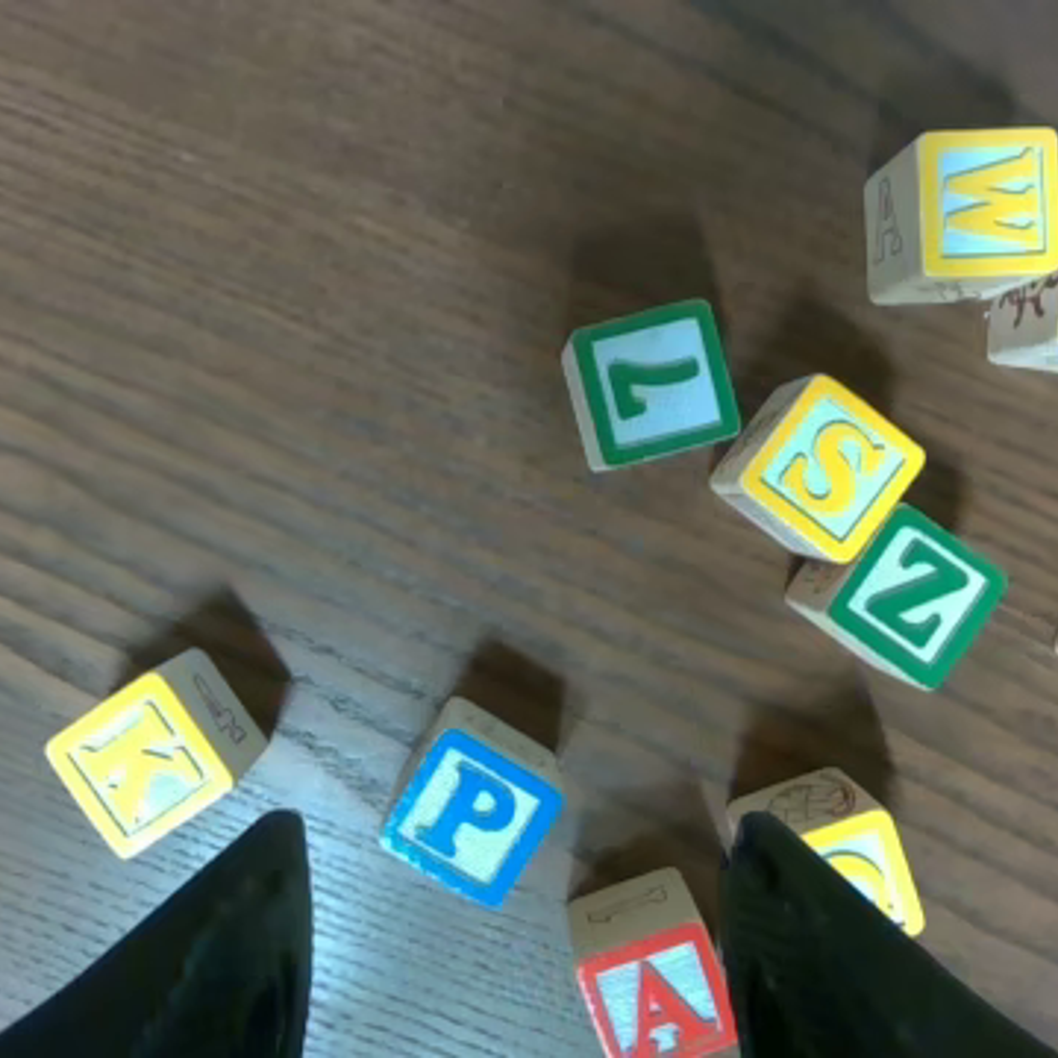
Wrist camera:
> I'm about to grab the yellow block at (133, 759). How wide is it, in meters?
Somewhere near 0.029 meters.
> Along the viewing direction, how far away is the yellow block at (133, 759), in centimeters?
About 19.9 centimeters from the camera.
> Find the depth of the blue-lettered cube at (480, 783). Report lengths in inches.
The depth is 7.9 inches.
